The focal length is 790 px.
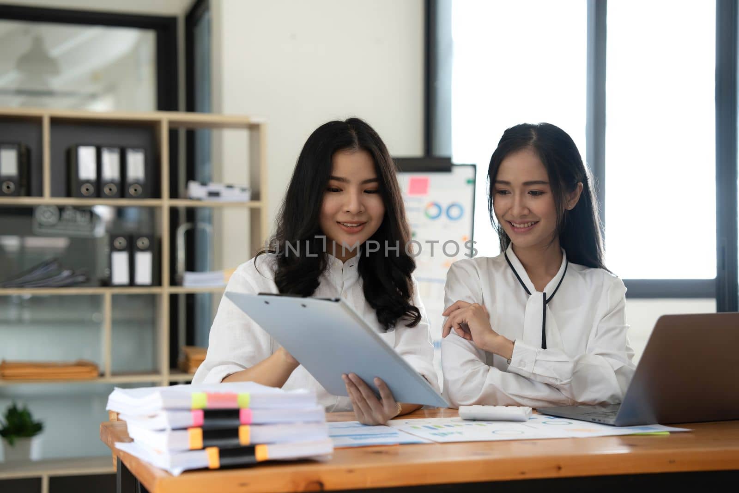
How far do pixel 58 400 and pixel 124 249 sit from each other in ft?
3.71

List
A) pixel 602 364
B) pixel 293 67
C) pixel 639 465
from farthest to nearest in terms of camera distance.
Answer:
1. pixel 293 67
2. pixel 602 364
3. pixel 639 465

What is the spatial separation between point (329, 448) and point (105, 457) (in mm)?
3117

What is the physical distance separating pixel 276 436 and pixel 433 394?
1.00 ft

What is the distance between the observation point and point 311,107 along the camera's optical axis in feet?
14.1

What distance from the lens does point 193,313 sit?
4.69 m

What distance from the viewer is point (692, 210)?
2967mm

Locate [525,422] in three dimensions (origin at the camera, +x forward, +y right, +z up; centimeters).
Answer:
(144, 28, -32)

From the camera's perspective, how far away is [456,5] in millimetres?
4273

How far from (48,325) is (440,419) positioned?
3388mm

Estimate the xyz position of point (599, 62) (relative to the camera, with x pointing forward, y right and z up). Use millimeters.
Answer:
(3338, 972, 779)

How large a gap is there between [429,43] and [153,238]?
1.90 metres

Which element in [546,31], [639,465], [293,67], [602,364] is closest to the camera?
[639,465]

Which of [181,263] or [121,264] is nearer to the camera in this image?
[121,264]

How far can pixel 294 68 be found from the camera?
14.1 feet

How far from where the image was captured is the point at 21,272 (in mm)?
3740

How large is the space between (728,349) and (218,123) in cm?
289

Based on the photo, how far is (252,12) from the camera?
4.21 metres

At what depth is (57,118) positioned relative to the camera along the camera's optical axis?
370 centimetres

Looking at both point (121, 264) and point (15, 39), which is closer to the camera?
point (121, 264)

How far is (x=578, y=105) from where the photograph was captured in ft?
11.4

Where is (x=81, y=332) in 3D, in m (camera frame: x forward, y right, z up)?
(4.37, -1.60, -0.48)

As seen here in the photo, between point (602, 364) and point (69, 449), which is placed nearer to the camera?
point (602, 364)
